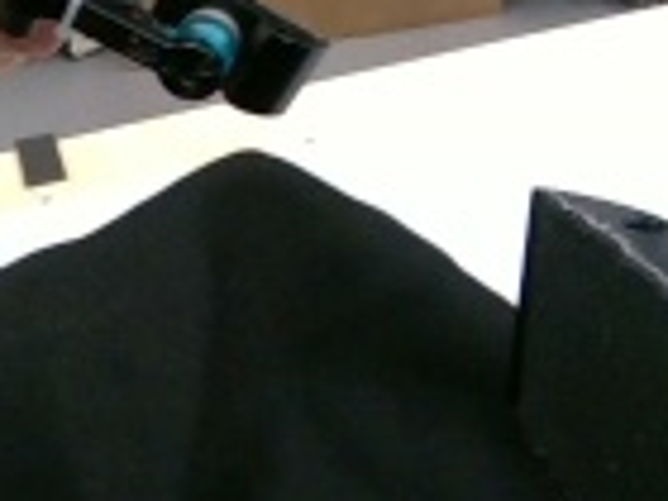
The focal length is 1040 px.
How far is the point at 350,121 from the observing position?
514 millimetres

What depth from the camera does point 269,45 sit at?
0.234m

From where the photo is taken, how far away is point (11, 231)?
1.430 ft

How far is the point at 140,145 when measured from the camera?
50.7 cm

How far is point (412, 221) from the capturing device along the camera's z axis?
1.435 ft

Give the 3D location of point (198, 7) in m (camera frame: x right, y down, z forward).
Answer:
(-0.031, -0.055, 0.231)

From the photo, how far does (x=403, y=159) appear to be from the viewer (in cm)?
48.0

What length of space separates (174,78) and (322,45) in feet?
0.112

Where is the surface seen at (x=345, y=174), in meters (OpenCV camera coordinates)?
(0.003, -0.034, 0.472)

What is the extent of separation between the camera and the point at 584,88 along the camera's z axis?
53.2cm

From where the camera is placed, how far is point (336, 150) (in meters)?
0.489

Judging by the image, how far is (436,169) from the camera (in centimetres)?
47.0

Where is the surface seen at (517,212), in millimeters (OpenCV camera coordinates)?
(71, -16, 441)
